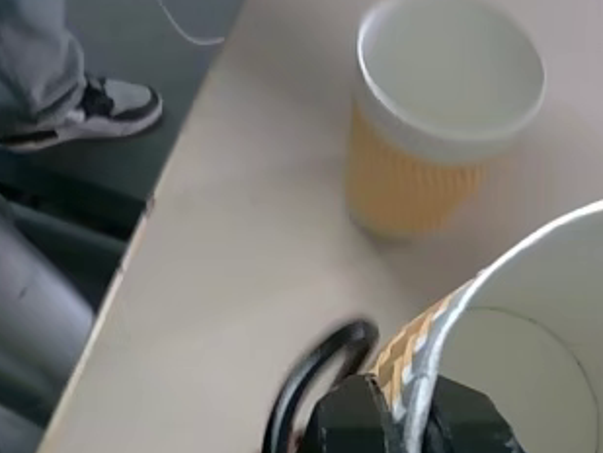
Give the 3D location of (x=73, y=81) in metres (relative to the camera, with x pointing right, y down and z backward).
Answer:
(-0.324, -0.204, -1.125)

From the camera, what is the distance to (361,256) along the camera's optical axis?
0.339 m

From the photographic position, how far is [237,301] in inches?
12.59

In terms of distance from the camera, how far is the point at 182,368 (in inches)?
11.83

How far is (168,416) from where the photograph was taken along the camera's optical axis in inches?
11.36

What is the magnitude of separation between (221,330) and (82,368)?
5.6 cm

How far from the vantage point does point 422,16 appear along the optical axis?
11.99 inches

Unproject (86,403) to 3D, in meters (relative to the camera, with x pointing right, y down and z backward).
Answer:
(-0.081, 0.067, -0.287)

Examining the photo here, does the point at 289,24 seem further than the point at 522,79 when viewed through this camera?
Yes

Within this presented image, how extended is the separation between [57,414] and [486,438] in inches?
9.62

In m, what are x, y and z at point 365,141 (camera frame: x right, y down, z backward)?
(0.025, -0.032, -0.301)

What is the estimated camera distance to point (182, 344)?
1.004 ft

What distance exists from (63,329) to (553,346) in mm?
362

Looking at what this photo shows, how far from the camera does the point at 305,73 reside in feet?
1.277

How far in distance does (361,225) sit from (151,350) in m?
0.109

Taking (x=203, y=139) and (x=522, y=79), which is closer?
(x=522, y=79)

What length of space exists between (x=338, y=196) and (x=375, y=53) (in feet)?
0.246

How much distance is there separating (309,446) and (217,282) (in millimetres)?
253

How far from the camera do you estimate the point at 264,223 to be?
342 millimetres

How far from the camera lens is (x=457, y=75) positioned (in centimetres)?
31.0
